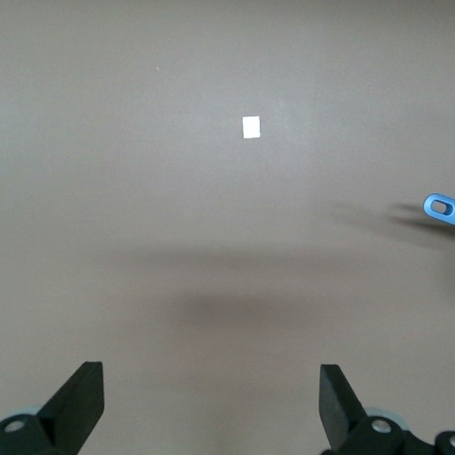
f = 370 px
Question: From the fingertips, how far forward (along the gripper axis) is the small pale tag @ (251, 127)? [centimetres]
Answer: roughly 39.7 cm

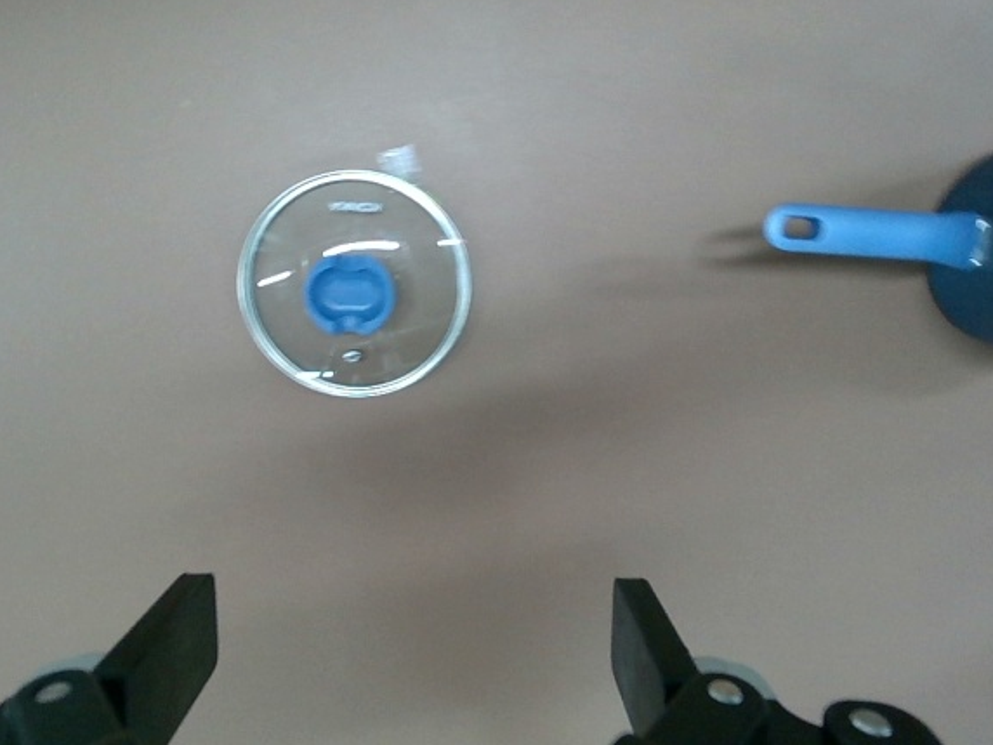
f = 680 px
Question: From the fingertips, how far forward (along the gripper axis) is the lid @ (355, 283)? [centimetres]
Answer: roughly 31.6 cm

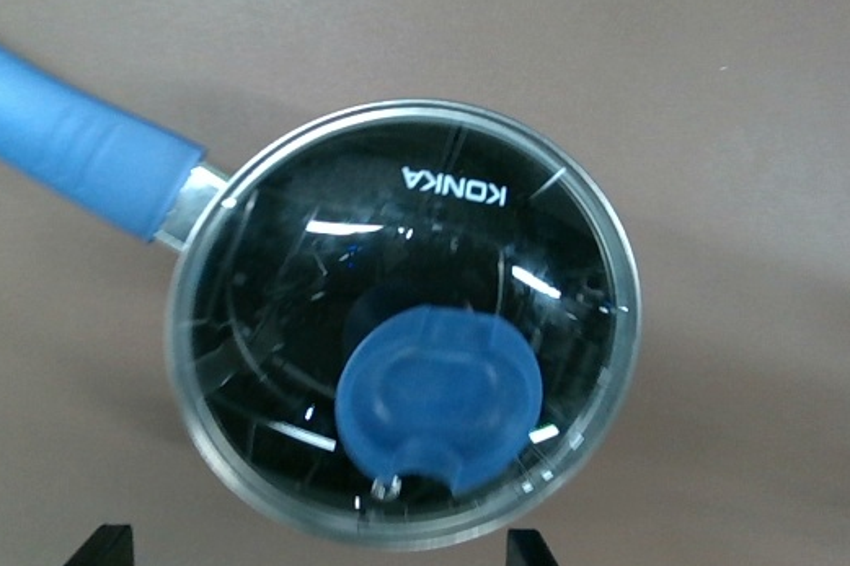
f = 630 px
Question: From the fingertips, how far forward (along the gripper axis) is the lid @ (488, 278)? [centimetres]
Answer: roughly 5.6 cm

